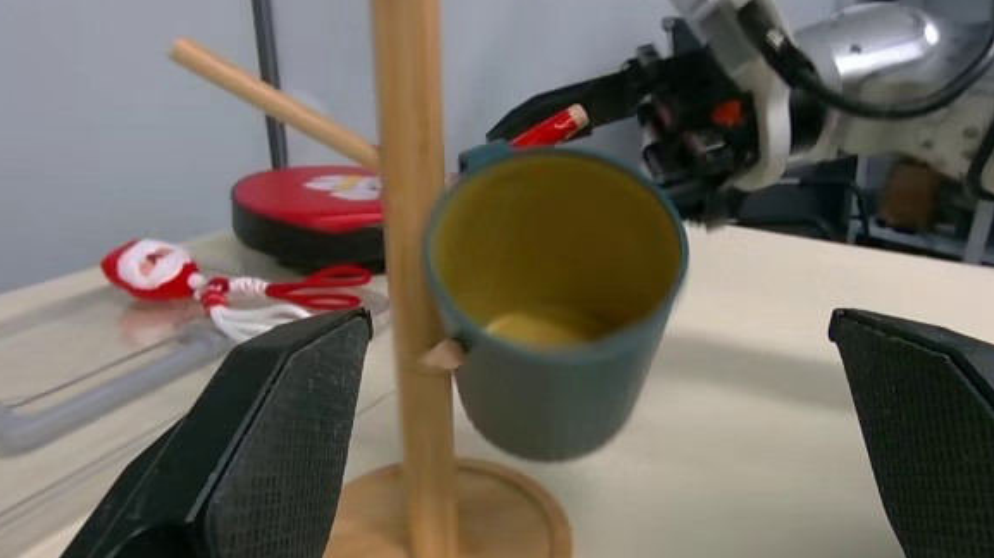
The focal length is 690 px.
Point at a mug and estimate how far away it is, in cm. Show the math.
Location: (559, 300)
Opposite edges: (484, 436), (595, 156)
Span in the image = sqrt((595 - 484)^2 + (436 - 156)^2) = 301 px
True span ≈ 10.7 cm
Distance = focal length * true span / span in the image = 690 * 10.7 / 301 = 24.5 cm
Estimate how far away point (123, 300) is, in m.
0.539
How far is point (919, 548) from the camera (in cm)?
7.7
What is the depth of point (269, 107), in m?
0.219
